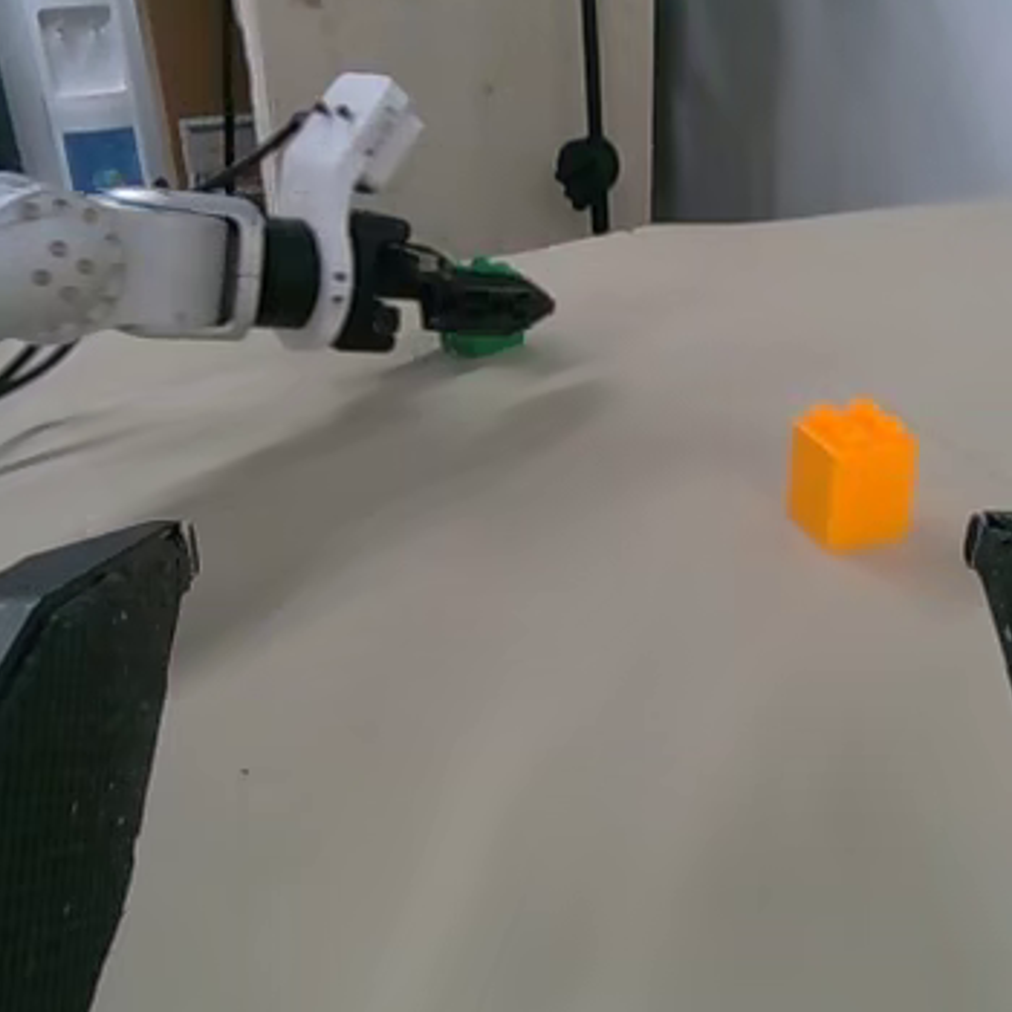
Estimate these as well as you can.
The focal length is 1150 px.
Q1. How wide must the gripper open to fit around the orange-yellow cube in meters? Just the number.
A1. 0.041

